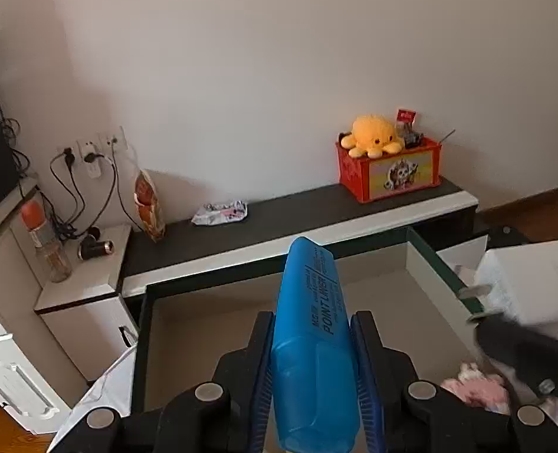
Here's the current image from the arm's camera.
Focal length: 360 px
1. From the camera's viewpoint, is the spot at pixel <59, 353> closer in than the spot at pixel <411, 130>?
yep
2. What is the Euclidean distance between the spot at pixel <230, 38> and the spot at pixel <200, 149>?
0.389 meters
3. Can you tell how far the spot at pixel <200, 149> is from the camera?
1.207 meters
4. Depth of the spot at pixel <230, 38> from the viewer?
1.059 meters
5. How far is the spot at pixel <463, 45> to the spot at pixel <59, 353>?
1.878 meters
